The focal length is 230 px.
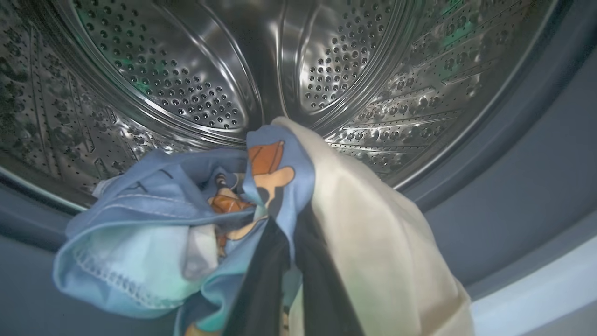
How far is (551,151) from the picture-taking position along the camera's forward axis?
0.089 meters

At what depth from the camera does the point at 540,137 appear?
0.094 m

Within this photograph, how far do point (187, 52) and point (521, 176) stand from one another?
353mm

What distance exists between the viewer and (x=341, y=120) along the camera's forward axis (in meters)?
0.355

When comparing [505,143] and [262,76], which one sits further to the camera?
[262,76]

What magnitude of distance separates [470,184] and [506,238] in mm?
29

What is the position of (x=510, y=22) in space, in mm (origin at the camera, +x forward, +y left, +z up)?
(190, -185, 123)

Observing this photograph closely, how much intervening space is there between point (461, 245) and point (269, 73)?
30.2 centimetres

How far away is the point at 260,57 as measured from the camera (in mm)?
317

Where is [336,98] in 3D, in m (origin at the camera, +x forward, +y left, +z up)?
(0.357, -0.059, 0.099)

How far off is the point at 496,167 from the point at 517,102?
32 millimetres

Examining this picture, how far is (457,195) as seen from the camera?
0.393ft

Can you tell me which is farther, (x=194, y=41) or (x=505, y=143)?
(x=194, y=41)

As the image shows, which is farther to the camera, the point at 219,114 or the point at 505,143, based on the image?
the point at 219,114

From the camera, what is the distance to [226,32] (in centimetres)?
29.7

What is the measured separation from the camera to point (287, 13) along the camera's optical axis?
289 mm

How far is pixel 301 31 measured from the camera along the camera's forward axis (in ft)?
1.004
